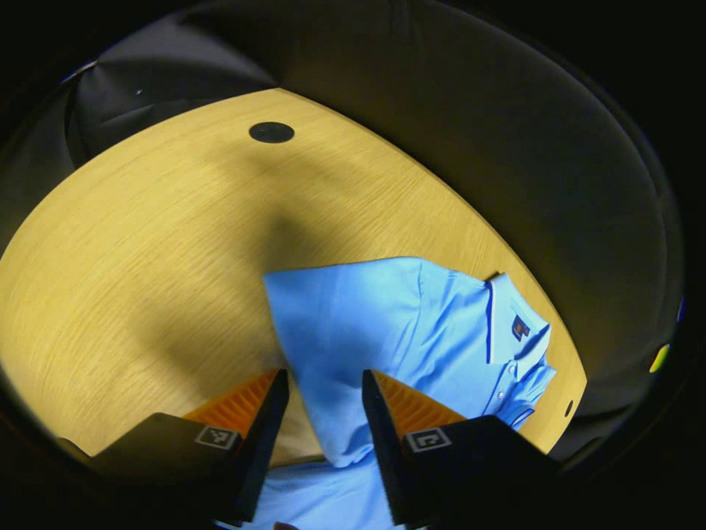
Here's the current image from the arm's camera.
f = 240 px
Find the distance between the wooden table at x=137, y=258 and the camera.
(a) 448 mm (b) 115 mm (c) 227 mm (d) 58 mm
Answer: (b)
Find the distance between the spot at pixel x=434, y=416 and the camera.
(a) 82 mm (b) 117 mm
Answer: (a)
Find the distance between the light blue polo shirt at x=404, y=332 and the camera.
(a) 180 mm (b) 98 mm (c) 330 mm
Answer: (a)
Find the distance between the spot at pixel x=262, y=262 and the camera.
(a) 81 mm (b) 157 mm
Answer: (b)
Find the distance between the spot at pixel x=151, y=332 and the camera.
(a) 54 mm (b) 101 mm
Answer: (b)
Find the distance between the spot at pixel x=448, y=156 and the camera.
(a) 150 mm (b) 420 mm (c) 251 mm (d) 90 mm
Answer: (c)
